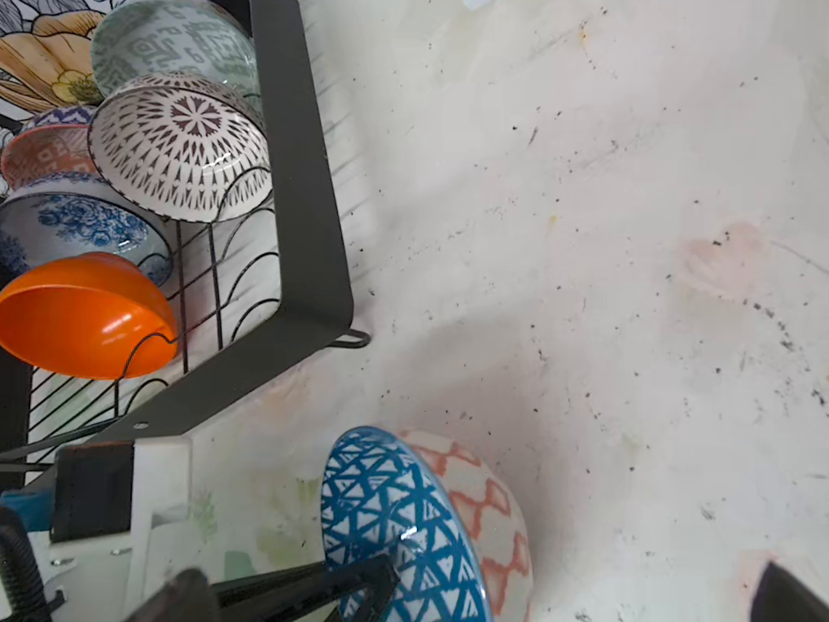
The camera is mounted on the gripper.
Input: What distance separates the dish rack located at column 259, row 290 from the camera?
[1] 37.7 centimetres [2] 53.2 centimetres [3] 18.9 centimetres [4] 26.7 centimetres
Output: 1
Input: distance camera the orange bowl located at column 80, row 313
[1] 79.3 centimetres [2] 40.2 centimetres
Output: 2
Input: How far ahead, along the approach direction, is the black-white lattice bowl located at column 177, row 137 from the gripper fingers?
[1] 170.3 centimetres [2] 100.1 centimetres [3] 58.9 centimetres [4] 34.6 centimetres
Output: 4
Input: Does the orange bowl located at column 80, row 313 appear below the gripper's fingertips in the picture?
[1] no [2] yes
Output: 1
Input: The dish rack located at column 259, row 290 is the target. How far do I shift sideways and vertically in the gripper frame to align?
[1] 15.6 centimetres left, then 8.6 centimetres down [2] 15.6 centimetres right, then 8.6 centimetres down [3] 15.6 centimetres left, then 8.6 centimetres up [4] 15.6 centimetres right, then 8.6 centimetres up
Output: 1
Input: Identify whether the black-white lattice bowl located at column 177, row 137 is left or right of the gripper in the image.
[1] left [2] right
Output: 1
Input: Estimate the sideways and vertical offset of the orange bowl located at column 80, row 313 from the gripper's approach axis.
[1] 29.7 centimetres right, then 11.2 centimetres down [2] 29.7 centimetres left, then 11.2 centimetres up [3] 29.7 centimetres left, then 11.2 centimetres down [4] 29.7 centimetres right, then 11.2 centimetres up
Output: 3
